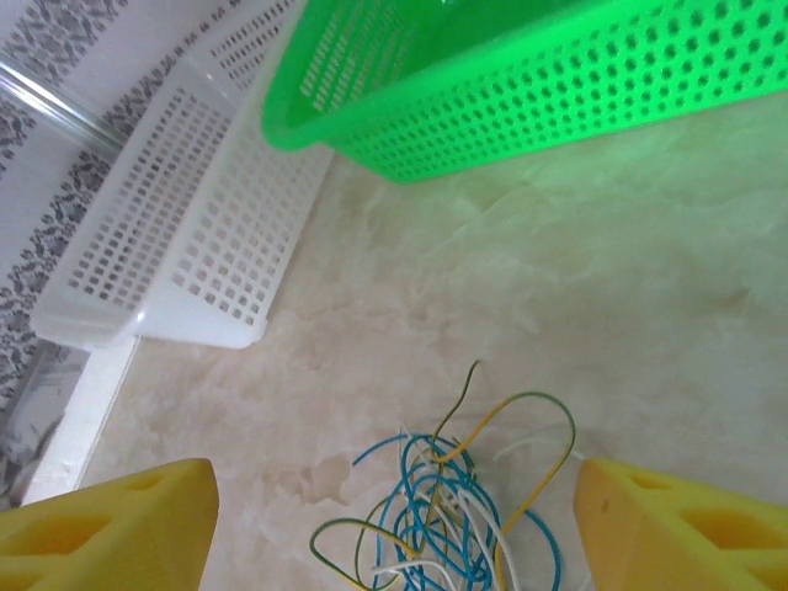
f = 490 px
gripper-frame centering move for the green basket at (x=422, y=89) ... right by 1cm; up by 6cm
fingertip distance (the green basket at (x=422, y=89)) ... 18cm
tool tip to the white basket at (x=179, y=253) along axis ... 21cm
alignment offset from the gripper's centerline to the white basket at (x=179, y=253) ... left by 13cm; down by 3cm
